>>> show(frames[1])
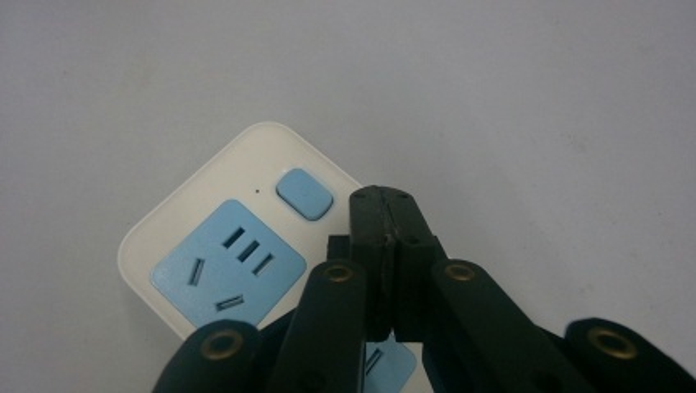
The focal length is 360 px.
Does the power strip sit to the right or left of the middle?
Left
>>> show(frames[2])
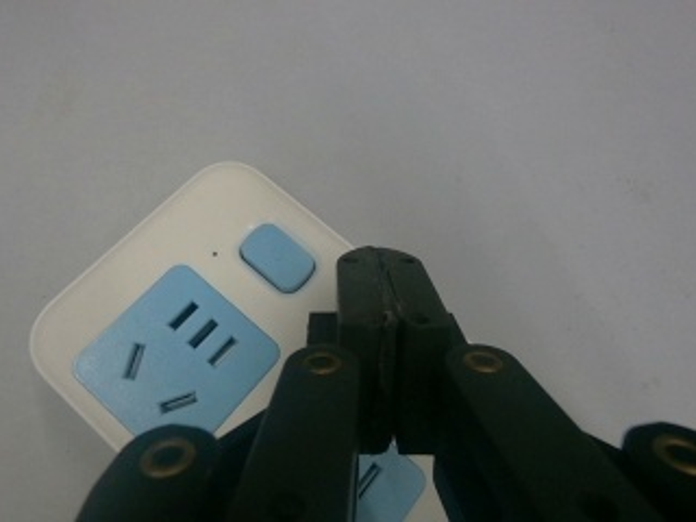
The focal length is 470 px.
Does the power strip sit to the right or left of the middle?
Left
